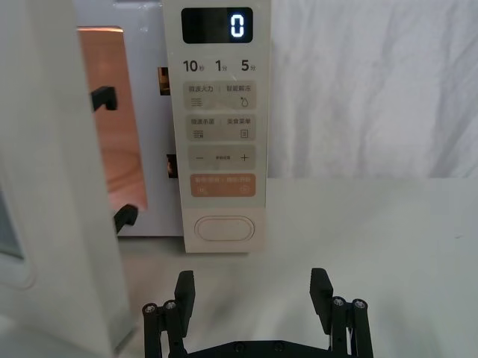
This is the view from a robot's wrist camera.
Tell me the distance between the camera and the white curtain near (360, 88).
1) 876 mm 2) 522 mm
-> 2
